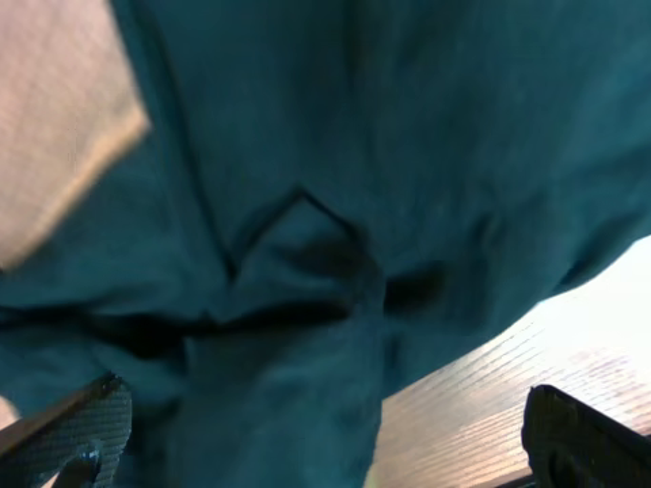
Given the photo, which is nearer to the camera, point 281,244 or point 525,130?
point 525,130

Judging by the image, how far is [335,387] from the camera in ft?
0.65

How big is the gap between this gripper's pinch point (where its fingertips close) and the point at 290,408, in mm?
109

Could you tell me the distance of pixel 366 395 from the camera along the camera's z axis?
0.20m

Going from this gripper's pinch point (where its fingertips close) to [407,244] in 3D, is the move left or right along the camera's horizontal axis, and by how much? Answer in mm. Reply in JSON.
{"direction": "right", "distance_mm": 36}

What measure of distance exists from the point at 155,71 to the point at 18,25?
0.05 m

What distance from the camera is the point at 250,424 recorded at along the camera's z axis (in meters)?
0.19

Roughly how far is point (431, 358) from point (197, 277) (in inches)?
4.67

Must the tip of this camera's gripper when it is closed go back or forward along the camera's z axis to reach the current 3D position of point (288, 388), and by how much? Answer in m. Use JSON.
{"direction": "forward", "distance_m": 0.099}

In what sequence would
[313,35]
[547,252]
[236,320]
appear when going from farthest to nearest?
[236,320], [547,252], [313,35]

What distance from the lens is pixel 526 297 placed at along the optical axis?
194 millimetres

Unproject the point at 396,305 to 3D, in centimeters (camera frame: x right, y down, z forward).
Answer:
(3.3, 2.8, 20.1)

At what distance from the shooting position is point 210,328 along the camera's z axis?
219 mm

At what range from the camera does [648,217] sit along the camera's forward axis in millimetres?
177

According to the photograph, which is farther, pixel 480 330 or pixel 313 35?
pixel 480 330

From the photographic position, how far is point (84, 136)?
0.19 metres

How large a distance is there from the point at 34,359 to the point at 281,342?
5.19 inches

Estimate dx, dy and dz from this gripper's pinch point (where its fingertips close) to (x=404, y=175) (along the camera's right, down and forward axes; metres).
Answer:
(0.032, -0.061, 0.080)

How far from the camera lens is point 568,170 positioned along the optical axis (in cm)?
17.0

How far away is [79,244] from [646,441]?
22.1 centimetres

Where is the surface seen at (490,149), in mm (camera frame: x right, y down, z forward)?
(63, -36, 167)

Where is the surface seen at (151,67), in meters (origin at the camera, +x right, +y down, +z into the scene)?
(-0.065, -0.066, 0.164)

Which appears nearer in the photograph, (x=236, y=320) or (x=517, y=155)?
(x=517, y=155)

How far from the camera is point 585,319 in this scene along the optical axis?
0.756 feet

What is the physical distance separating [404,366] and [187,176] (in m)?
0.14

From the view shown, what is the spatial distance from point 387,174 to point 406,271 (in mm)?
47

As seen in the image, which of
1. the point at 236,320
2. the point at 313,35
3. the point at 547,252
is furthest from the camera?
the point at 236,320
